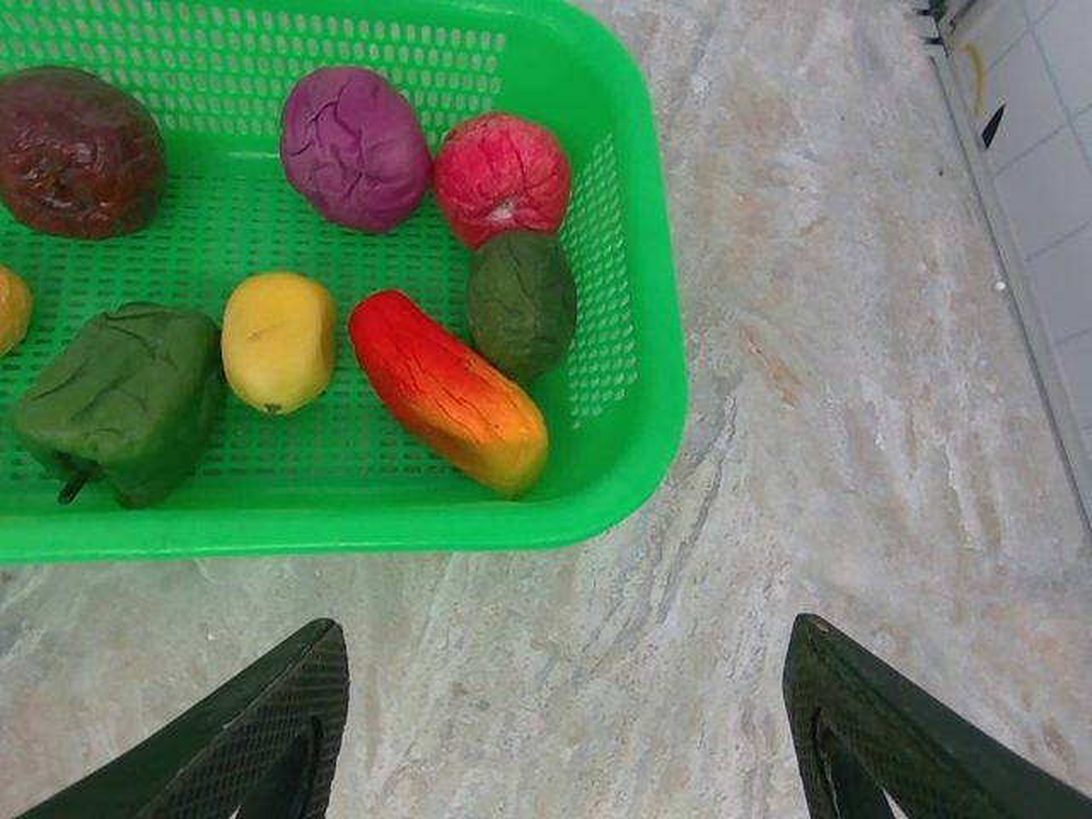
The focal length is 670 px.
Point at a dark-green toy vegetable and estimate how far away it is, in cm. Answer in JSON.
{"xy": [123, 410], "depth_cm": 26.1}
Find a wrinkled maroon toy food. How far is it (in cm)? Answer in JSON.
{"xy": [502, 174], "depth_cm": 32.2}
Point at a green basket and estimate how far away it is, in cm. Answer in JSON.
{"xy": [325, 478], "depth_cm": 32.5}
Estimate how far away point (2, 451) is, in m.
0.304
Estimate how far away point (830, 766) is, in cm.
8.1
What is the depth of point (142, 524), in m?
0.219
